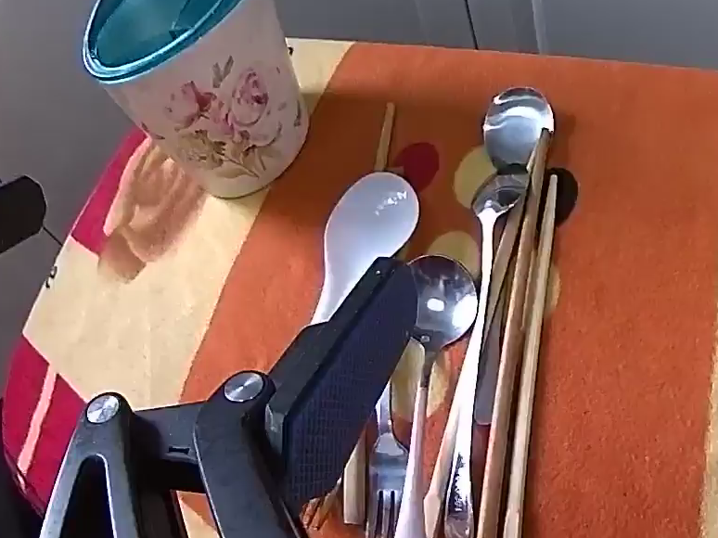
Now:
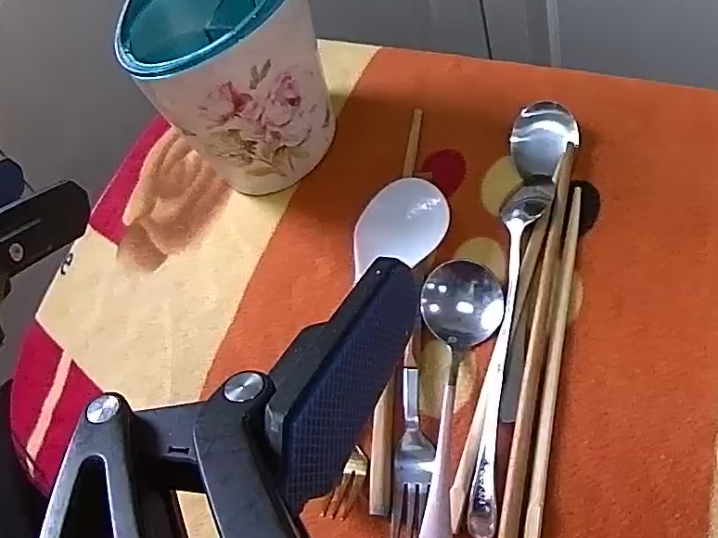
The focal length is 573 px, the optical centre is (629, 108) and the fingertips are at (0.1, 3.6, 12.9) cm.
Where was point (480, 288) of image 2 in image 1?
[450, 283]
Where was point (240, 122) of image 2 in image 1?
[206, 123]
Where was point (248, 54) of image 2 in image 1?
[209, 51]
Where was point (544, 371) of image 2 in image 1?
[520, 369]
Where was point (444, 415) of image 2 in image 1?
[417, 418]
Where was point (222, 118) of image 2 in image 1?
[187, 119]
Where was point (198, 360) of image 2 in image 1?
[176, 368]
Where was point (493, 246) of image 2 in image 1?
[467, 240]
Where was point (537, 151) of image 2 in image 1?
[511, 139]
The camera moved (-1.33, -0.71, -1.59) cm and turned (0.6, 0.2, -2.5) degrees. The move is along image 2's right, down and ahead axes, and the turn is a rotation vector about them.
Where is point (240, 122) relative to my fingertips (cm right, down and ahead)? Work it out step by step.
Match in image 1: (206, 123)
Lens distortion: too large to triangulate
Estimated depth ≈ 25.0 cm
Right of the camera ≈ -20.4 cm
Down from the camera ≈ 0.8 cm
Offset = (right, down, depth) - fingertips = (-20.4, 0.8, 25.0) - (0.1, 3.6, 12.9) = (-20.5, -2.8, 12.1) cm
Between the fingers? no
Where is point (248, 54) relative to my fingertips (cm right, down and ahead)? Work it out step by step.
Match in image 1: (209, 51)
Lens distortion: too large to triangulate
Estimated depth ≈ 23.2 cm
Right of the camera ≈ -18.5 cm
Down from the camera ≈ -2.6 cm
Offset = (right, down, depth) - fingertips = (-18.5, -2.6, 23.2) - (0.1, 3.6, 12.9) = (-18.6, -6.2, 10.3) cm
Between the fingers? no
